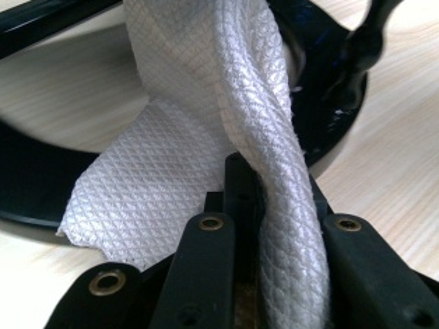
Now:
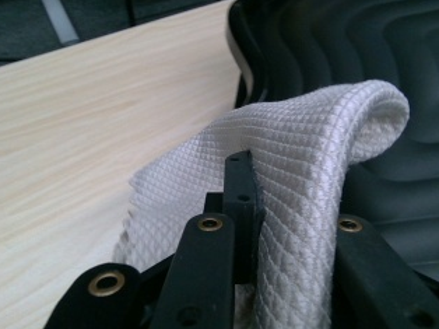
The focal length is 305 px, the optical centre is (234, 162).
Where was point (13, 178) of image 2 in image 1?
out of view
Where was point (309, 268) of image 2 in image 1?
moved
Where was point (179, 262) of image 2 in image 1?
on the gripper
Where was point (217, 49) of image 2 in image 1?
out of view
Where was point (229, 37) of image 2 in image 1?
out of view
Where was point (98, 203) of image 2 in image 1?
out of view
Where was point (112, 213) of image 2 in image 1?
out of view
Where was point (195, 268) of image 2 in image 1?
on the gripper
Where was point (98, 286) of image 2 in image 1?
on the gripper
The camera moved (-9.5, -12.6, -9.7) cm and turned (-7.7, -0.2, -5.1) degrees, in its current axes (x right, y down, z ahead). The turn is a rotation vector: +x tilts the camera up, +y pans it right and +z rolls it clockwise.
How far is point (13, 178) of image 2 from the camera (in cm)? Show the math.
Match in image 1: out of view, so can't triangulate
Estimated depth ~ 26.7 cm
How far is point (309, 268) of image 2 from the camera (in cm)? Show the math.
Match in image 1: it moved, so can't triangulate
Estimated depth ~ 6.5 cm
